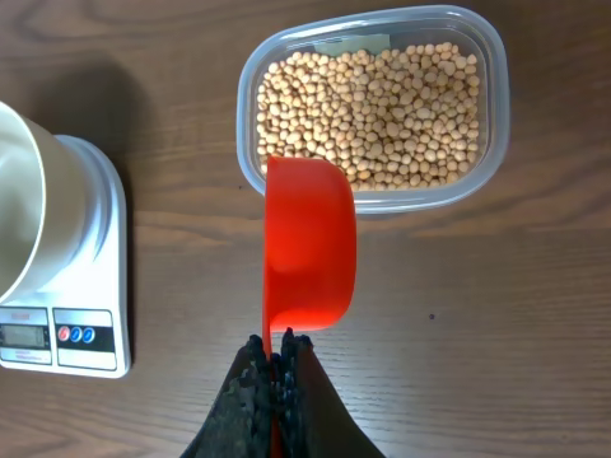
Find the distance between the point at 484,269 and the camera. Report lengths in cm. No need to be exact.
Somewhere near 30 centimeters.
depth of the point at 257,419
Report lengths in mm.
65 millimeters from the camera.
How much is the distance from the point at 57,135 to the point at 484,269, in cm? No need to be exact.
I'd say 38 centimeters.
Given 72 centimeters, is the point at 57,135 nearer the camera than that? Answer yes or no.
yes
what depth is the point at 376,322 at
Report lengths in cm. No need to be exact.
It's 32 centimeters away.
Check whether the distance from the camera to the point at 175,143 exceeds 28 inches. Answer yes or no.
no
